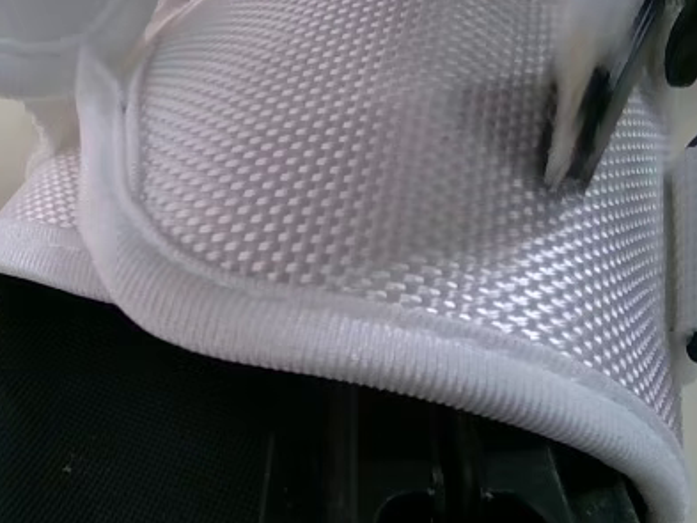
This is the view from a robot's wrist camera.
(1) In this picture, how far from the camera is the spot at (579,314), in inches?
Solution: roughly 2.5 inches
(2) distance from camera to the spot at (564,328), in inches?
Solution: roughly 2.4 inches
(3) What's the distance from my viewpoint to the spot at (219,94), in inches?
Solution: roughly 2.8 inches
